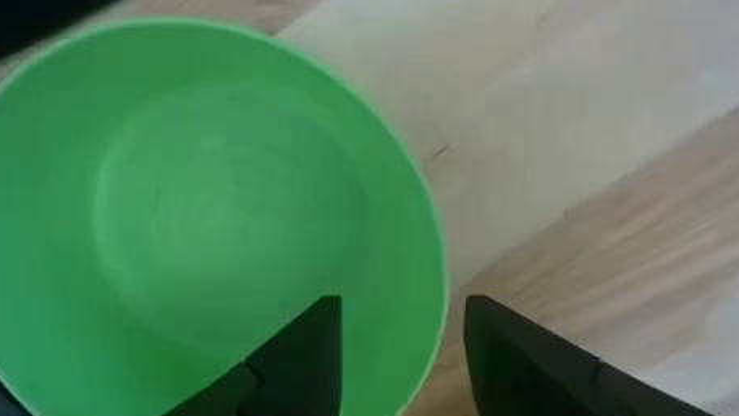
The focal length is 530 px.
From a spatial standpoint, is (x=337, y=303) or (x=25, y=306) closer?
(x=337, y=303)

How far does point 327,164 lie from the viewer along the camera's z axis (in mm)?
154

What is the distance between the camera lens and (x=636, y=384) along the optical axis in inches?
2.67

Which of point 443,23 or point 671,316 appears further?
point 671,316

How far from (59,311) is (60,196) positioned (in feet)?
0.11

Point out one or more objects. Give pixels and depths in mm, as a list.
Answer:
- plain bright green mini bowl (188,227): 161 mm

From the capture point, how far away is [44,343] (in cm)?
13.8

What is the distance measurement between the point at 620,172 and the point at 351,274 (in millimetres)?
88

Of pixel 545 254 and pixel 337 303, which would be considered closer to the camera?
pixel 337 303

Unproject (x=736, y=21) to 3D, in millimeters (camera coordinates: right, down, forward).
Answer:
(103, -52, 150)

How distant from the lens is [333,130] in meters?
0.15

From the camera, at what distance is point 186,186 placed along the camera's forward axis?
0.16 meters

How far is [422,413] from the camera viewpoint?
0.619ft

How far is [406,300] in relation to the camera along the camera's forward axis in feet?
0.46

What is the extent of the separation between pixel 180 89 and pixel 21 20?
5.2 cm

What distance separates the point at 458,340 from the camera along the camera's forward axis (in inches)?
7.07

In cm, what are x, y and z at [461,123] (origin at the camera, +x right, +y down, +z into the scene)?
(2.7, -2.5, 15.8)
